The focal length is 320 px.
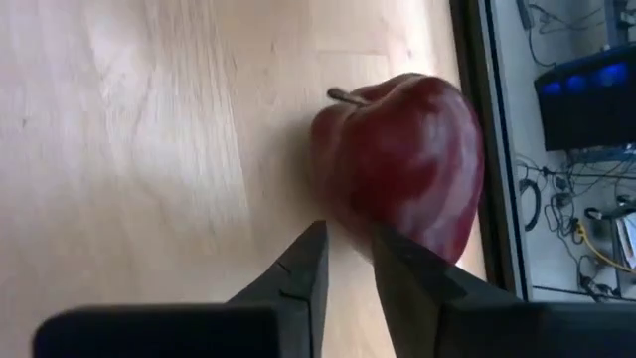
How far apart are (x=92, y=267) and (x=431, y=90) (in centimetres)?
13.6

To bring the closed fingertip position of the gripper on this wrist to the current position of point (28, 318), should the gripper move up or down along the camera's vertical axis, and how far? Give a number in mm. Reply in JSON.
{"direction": "down", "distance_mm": 26}

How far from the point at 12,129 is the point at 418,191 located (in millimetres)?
136

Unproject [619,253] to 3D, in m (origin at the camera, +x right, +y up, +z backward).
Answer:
(1.952, -0.481, -2.097)

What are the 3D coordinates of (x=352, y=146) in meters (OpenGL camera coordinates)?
(0.011, 0.012, -0.118)

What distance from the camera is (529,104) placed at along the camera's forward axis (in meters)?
1.86

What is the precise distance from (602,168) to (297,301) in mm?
2778

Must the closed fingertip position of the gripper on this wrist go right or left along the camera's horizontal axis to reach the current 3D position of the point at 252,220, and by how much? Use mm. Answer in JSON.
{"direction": "left", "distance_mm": 41}

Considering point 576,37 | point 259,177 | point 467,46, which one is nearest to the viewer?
point 259,177

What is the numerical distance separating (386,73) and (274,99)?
73 mm

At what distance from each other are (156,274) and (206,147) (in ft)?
0.17

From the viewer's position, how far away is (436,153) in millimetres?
114

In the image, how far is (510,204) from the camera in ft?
0.69

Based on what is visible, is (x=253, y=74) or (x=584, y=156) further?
(x=584, y=156)

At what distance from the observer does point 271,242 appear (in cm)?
14.7

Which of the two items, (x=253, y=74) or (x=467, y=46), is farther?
(x=467, y=46)

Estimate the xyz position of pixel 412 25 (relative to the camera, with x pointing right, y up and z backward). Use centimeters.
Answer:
(5.6, 9.5, -19.7)

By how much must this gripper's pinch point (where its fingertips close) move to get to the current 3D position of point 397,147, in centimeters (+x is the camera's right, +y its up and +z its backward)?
(1.6, 3.0, -0.3)

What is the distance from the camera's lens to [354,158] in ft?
0.38

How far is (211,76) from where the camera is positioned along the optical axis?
13.6 centimetres

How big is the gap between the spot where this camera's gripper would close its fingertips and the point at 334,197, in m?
0.02

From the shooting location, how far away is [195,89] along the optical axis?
132mm

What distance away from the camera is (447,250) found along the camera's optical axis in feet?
0.40

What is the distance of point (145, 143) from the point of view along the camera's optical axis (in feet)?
0.40

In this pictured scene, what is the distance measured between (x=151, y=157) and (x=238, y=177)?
0.114 ft

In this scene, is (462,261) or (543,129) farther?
(543,129)

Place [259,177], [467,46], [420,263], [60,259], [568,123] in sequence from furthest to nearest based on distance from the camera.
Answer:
1. [568,123]
2. [467,46]
3. [259,177]
4. [60,259]
5. [420,263]
